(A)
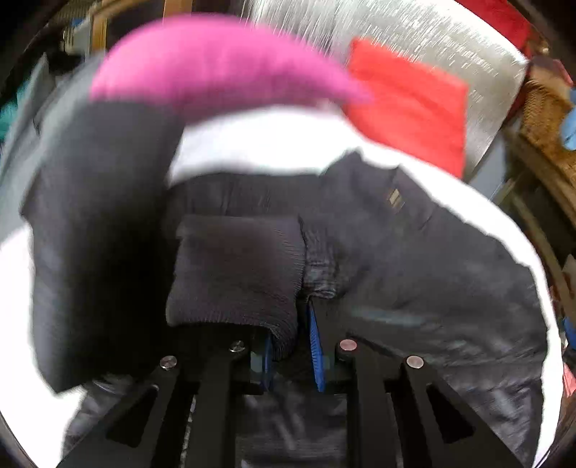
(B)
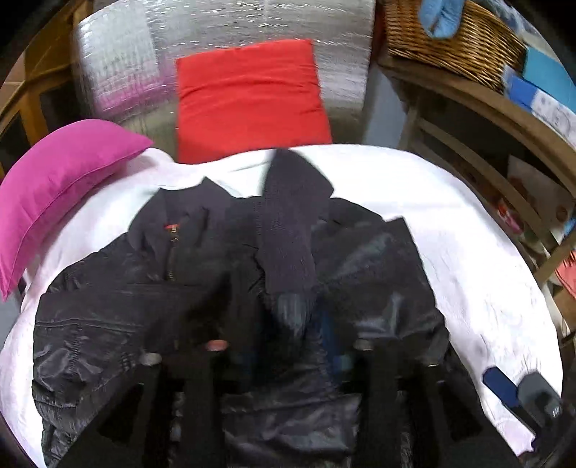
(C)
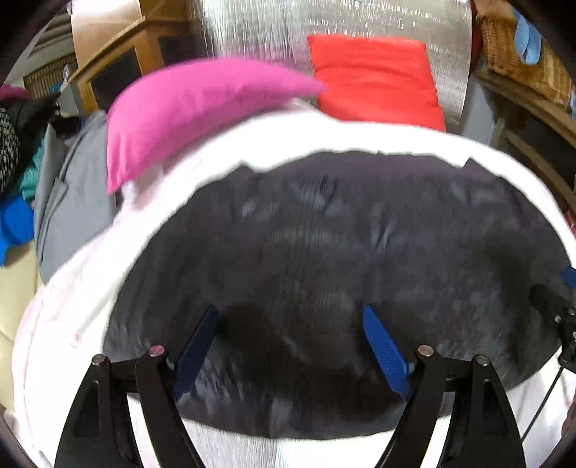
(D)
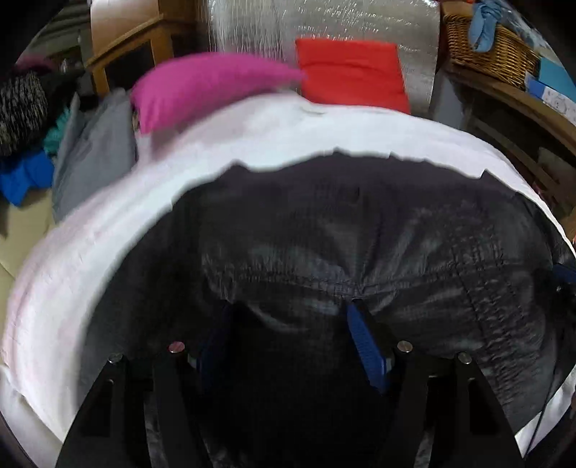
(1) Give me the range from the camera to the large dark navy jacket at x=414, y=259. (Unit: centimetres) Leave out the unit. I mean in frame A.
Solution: 18.9
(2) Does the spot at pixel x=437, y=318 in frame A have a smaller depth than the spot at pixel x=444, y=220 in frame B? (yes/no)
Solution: yes
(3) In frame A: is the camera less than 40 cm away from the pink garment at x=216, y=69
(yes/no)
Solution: yes
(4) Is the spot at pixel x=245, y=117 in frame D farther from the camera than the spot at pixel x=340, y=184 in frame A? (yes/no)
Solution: yes
